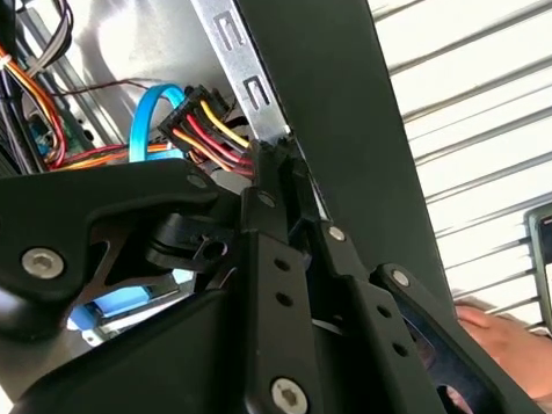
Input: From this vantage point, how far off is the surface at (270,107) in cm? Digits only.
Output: 15.8
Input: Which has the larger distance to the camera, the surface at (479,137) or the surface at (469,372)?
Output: surface at (479,137)
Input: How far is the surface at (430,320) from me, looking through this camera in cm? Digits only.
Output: 10.9
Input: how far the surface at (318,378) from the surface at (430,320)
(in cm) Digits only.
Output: 4.7
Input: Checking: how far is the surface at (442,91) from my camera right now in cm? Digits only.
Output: 34.4
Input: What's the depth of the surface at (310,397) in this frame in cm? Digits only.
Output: 6.8
